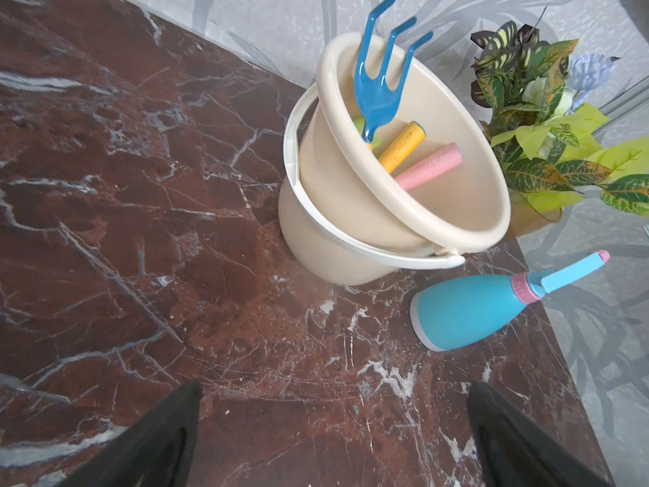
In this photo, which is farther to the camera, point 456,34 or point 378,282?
point 456,34

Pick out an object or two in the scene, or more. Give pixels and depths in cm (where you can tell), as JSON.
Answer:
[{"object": "yellow handle", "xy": [400, 145], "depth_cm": 32.1}, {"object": "pink handle", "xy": [428, 166], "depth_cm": 31.0}, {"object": "blue fork", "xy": [377, 98], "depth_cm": 27.5}, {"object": "cream bucket", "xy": [322, 235]}]

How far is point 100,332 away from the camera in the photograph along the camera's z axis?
0.724ft

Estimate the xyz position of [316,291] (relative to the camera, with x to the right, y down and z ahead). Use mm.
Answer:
(-9, 54, 331)

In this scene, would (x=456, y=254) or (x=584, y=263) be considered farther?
(x=584, y=263)

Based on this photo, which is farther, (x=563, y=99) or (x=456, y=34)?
(x=456, y=34)

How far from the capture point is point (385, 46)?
0.863 feet

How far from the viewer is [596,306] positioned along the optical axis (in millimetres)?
580

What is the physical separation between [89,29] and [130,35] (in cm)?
4.0

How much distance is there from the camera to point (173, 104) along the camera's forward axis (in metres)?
0.34

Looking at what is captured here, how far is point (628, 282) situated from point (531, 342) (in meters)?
0.25

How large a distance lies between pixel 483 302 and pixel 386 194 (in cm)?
22.0

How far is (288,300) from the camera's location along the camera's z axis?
30.9cm

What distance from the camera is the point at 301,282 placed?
0.33 meters

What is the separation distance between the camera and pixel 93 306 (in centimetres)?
22.5

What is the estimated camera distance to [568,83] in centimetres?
31.7

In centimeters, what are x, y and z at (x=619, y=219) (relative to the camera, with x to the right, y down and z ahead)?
(63.6, -4.9, 56.9)

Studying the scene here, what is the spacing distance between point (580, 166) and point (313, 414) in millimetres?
445
